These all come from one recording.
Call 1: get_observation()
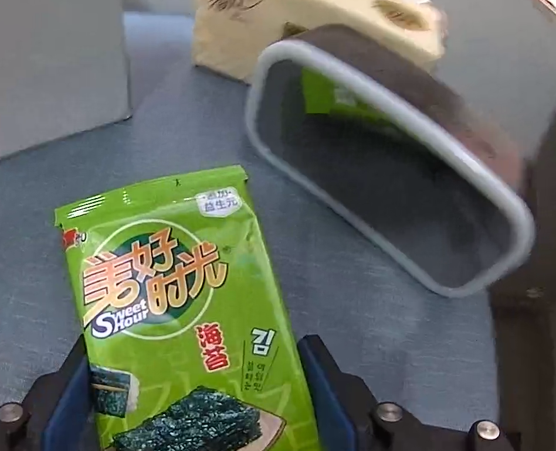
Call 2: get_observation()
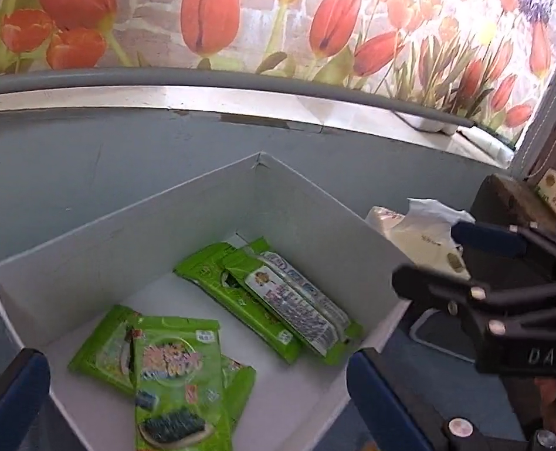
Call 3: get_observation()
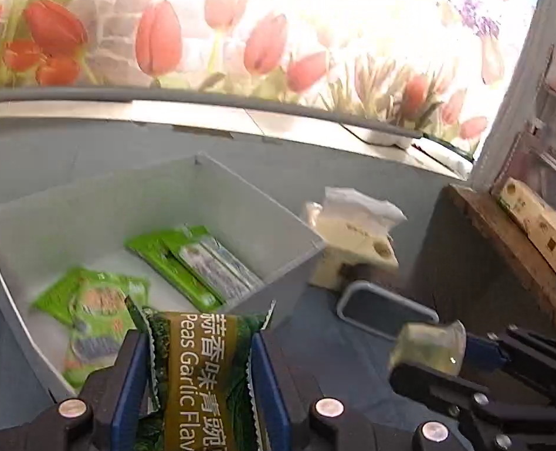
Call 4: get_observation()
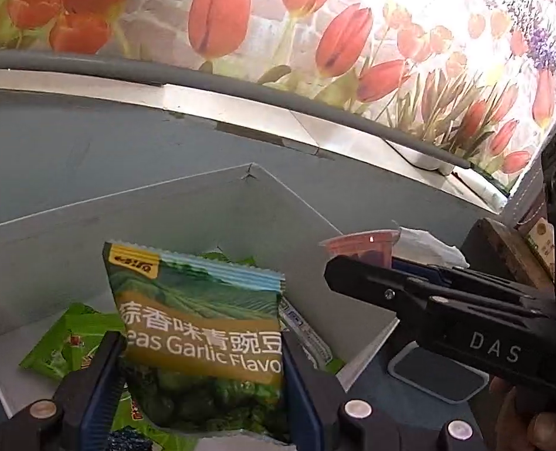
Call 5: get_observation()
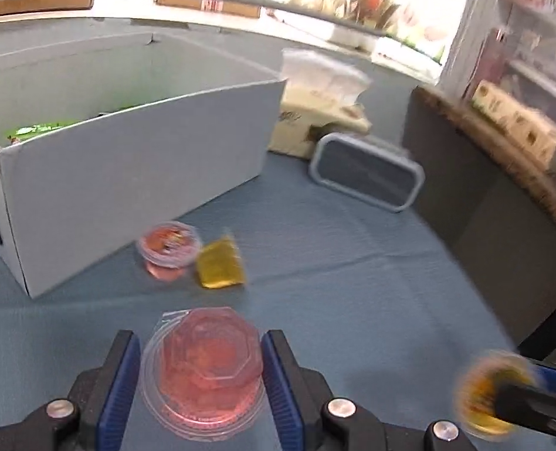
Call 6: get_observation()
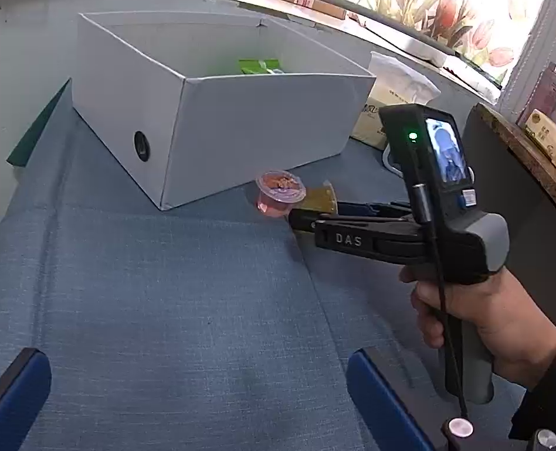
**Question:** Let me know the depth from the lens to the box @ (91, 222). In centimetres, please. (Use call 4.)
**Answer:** About 23.2 cm.

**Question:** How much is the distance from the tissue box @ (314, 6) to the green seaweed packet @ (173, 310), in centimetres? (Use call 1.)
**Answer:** About 15.4 cm.

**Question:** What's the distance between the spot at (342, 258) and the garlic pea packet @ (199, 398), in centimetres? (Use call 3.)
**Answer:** About 38.2 cm.

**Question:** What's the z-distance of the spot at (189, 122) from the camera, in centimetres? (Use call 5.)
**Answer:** About 25.7 cm.

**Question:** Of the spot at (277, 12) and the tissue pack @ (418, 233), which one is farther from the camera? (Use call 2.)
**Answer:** The tissue pack @ (418, 233).

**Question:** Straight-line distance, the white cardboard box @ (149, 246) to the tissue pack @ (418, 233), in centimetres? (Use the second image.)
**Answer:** About 30.8 cm.

